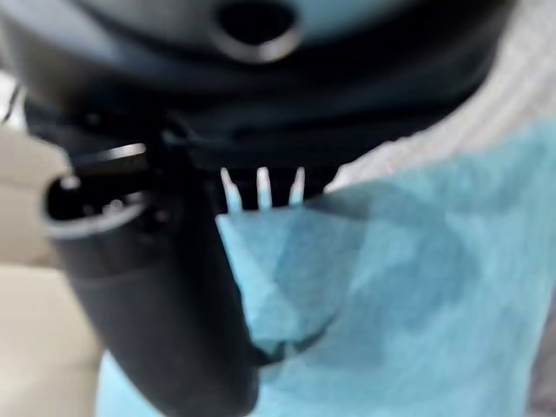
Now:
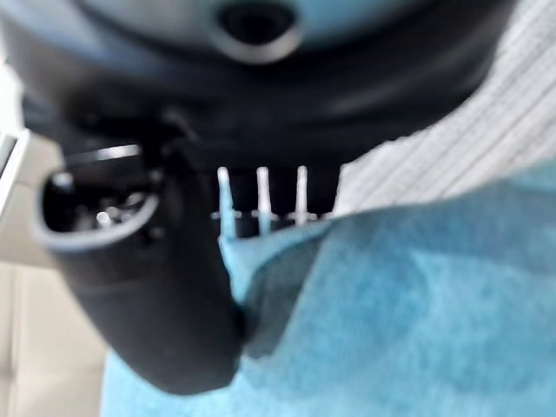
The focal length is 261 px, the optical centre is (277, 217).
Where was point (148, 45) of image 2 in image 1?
on the gripper
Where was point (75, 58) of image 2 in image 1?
on the gripper
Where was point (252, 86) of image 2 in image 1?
on the gripper
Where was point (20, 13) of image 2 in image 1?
on the gripper
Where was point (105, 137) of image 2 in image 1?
on the gripper
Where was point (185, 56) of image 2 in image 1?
on the gripper
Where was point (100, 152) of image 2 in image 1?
moved
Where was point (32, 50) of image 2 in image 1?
on the gripper
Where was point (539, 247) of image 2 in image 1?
out of view
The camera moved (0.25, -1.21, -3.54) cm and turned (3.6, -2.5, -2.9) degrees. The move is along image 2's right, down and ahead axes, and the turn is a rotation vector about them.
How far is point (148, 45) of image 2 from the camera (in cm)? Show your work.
Match in image 1: it moves with the camera, so can't triangulate
Depth ≈ 4.0 cm
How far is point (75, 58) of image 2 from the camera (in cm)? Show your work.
Match in image 1: it moves with the camera, so can't triangulate
Depth ≈ 4.0 cm
